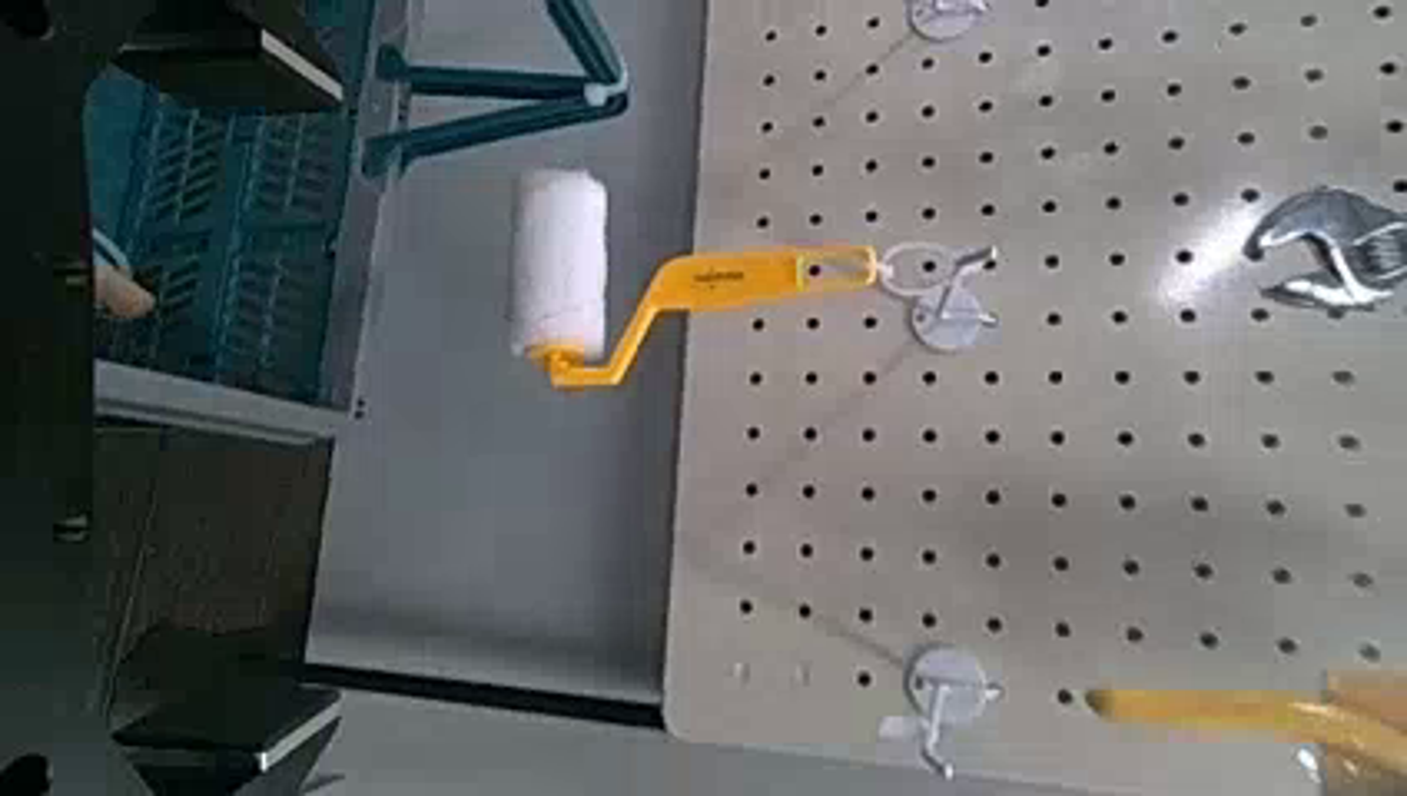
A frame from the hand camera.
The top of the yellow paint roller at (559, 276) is 6 inches above the table.
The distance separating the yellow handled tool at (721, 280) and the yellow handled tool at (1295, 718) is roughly 10 inches.
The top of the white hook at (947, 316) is 4 inches above the table.
